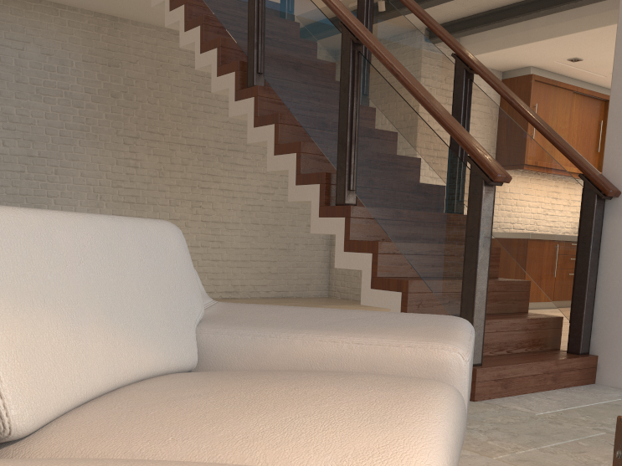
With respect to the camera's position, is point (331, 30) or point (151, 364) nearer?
point (151, 364)

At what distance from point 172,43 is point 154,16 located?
487 millimetres

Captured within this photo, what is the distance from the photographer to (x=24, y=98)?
24.8 ft

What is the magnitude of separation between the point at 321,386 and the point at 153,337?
1.49 ft

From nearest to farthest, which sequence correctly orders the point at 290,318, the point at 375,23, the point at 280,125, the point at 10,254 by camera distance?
the point at 10,254 < the point at 290,318 < the point at 280,125 < the point at 375,23

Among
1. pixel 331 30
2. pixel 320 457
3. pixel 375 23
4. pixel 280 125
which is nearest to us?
pixel 320 457

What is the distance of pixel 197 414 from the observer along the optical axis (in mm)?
1213

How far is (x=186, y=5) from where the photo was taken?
5.81 metres

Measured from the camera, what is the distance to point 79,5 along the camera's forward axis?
7795 mm

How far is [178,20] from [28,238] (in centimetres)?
485

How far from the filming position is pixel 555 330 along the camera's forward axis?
408 cm

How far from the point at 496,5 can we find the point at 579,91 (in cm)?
239

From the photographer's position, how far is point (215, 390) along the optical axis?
1.38m

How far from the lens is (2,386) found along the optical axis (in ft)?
3.76

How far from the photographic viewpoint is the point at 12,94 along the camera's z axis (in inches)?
295

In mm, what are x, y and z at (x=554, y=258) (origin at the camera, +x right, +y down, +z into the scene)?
(1382, 141, 4136)

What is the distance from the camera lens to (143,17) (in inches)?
318

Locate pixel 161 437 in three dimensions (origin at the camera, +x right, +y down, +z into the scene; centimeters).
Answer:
(-24, 32, 112)

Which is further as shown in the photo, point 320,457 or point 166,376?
point 166,376

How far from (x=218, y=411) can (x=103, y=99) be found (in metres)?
7.24

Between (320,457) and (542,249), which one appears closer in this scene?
(320,457)

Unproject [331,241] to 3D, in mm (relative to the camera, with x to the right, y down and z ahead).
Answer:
(264, 116, 9691)

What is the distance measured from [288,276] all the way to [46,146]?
124 inches
